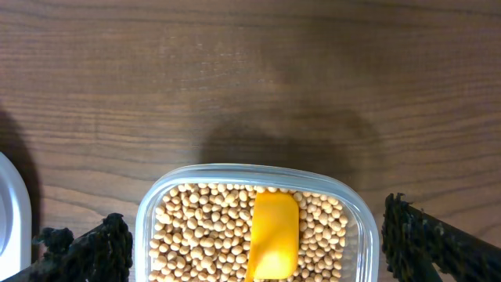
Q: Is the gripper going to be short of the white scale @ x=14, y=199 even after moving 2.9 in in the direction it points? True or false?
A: True
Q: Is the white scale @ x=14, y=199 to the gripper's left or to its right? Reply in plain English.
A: In this image, the white scale @ x=14, y=199 sits on the gripper's left.
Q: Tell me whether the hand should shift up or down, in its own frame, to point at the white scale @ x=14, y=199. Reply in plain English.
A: In the tool frame, pointing straight at the white scale @ x=14, y=199 requires the gripper to move down.
